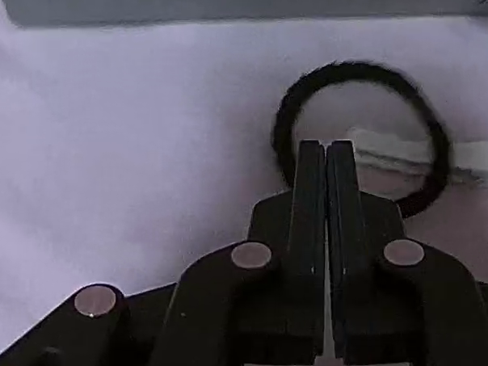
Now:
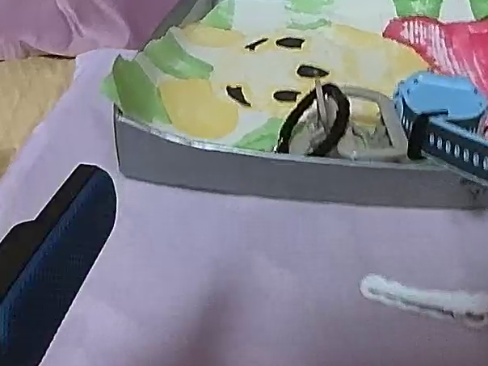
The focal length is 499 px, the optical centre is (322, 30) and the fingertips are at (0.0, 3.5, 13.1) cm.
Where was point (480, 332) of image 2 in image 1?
out of view
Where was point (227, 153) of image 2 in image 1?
out of view
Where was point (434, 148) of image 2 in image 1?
out of view
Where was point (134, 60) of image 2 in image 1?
out of view
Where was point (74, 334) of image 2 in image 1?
out of view
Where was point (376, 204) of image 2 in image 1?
[352, 14]
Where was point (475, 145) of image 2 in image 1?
out of view
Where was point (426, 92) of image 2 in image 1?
out of view
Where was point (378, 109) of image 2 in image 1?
out of view
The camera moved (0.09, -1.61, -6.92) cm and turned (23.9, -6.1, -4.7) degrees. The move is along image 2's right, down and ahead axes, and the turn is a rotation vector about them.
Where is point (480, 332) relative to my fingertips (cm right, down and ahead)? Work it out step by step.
In image 1: out of view, so can't triangulate
Depth ~ 17.1 cm
Right of the camera ~ 6.5 cm
Down from the camera ~ 12.5 cm
From the fingertips = (right, down, depth) - fingertips = (6.5, 12.5, 17.1) - (0.0, 3.5, 13.1) = (6.5, 9.0, 4.0) cm
Between the fingers? no
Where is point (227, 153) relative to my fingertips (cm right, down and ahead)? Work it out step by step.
In image 1: out of view, so can't triangulate
Depth ~ 22.0 cm
Right of the camera ~ -4.3 cm
Down from the camera ~ 5.7 cm
From the fingertips = (right, down, depth) - fingertips = (-4.3, 5.7, 22.0) - (0.0, 3.5, 13.1) = (-4.3, 2.2, 8.9) cm
Between the fingers? no
